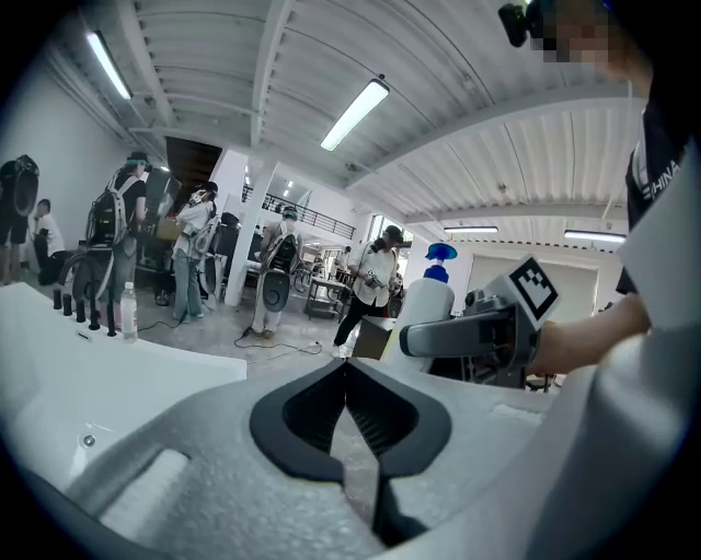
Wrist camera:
(1) Which is farther from the spot the photo was taken from, the surface at 388,202 or the surface at 363,174? Reply in plain English.
Solution: The farther one is the surface at 388,202.
(2) For this image, is the camera closer to the surface at 447,230 or not, when compared with the surface at 445,150? Reply YES or NO.
Solution: NO
(3) From this vantage point, how far off is the surface at 250,317? A rough figure will do. Reply in plain English.
Solution: I'd say 7 ft.
(4) How far away from the viewer does the surface at 291,144 sit? A rough figure will do. Reply in plain English.
Solution: It's about 7 ft away.
(5) At what distance from the camera does the surface at 460,278 appear? A rough figure will do. Reply in plain English.
Solution: It's roughly 14 ft from the lens.
(6) Using depth, how far is the surface at 363,174 from the surface at 460,278? A rough figure will do. Reply in plain English.
Solution: Estimated: 13 ft.
